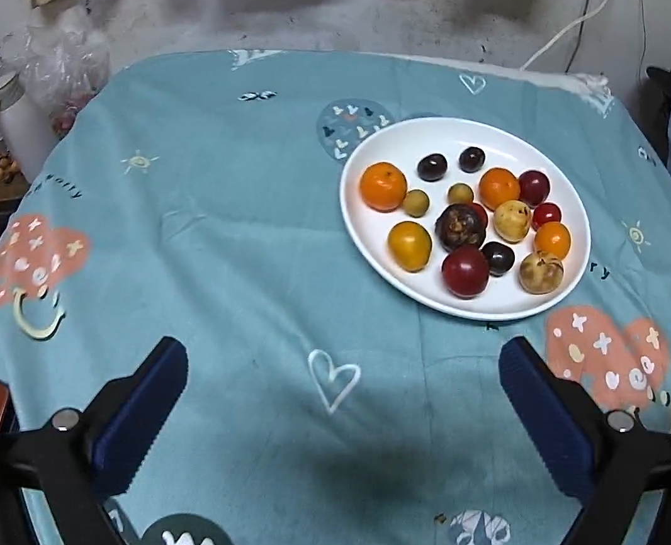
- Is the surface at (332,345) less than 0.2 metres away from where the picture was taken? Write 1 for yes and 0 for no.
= 0
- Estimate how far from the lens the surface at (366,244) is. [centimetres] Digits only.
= 32.5
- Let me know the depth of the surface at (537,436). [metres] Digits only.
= 0.083
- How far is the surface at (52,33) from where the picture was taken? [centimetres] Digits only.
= 76.6
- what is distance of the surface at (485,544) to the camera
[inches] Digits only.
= 8.5
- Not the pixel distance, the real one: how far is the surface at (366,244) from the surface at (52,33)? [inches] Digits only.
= 47.4
